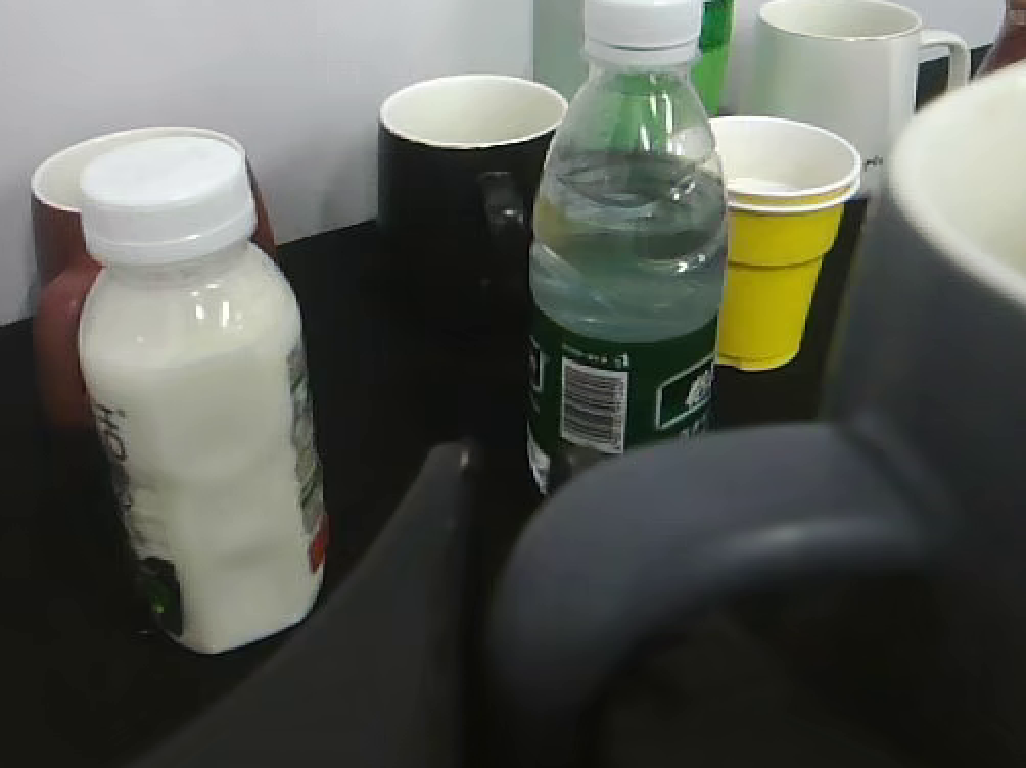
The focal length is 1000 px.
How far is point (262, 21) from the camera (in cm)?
45.2
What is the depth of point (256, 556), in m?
0.27
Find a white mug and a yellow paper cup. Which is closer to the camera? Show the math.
White mug: pixel (838, 56), depth ≈ 51.0 cm
Yellow paper cup: pixel (791, 174), depth ≈ 41.2 cm
Comparison: 41.2 < 51.0
Closer to the camera: yellow paper cup
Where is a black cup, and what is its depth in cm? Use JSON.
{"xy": [464, 276], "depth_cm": 40.5}
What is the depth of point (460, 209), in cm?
39.5
